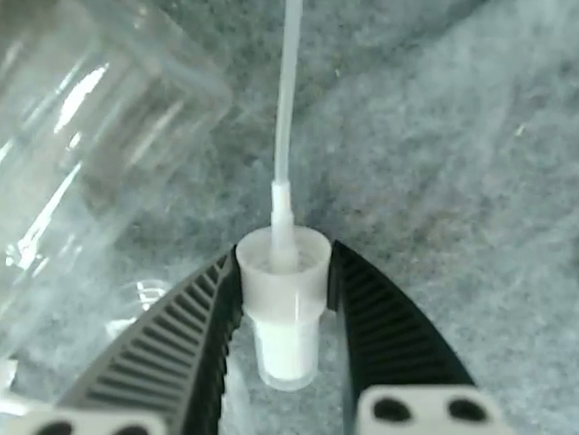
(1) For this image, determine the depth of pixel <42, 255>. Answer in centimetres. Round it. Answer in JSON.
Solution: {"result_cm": 13}
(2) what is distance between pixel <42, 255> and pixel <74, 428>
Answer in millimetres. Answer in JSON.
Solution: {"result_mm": 73}
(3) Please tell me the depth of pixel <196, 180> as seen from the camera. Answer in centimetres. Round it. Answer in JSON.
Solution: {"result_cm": 12}
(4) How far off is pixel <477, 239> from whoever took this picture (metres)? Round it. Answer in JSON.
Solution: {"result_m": 0.13}
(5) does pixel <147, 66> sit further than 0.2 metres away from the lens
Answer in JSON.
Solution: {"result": false}
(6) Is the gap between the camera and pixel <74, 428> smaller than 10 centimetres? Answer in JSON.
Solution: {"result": true}
